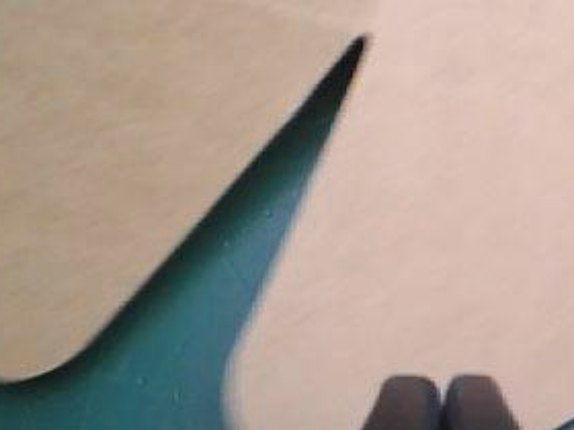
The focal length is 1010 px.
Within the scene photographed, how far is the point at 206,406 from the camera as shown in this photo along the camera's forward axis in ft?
0.747

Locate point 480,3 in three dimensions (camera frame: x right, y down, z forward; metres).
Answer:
(0.049, -0.054, 0.252)

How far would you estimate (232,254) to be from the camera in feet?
0.788

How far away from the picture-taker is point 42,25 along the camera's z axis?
272 millimetres

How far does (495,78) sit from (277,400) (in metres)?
0.093

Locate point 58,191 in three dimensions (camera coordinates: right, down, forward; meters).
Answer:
(-0.054, -0.006, 0.253)

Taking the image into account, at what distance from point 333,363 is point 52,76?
0.343ft

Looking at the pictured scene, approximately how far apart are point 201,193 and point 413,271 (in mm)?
54

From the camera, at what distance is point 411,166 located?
23.9cm

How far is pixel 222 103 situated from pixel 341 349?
70 mm

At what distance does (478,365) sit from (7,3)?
0.508 feet

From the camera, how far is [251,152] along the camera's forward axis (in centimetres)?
24.8

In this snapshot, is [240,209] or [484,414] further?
[240,209]

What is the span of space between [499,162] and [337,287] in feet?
0.159

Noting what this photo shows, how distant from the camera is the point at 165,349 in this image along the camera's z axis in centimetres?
23.4

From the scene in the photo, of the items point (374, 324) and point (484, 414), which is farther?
point (374, 324)

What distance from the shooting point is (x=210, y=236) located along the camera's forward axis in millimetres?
243

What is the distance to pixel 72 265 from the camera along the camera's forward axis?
0.245 meters

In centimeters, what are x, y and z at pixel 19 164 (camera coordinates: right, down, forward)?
(-6.4, -1.2, 25.7)

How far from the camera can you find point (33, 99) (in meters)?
0.264

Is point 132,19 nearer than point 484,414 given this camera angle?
No
